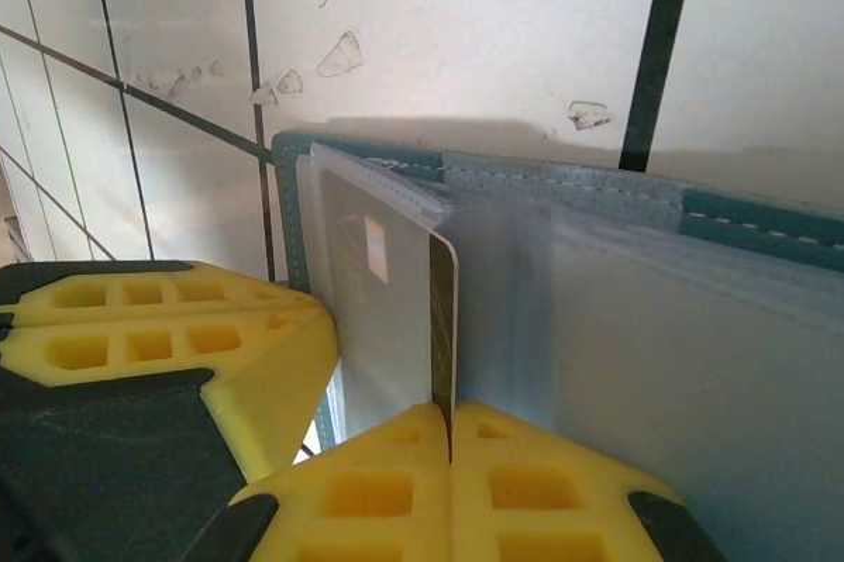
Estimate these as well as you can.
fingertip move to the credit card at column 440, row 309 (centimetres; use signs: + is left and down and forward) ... [0.2, -2.3, 0.3]
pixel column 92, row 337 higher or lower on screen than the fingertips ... higher
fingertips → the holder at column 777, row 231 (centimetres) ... 5.9
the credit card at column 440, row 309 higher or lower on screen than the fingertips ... higher
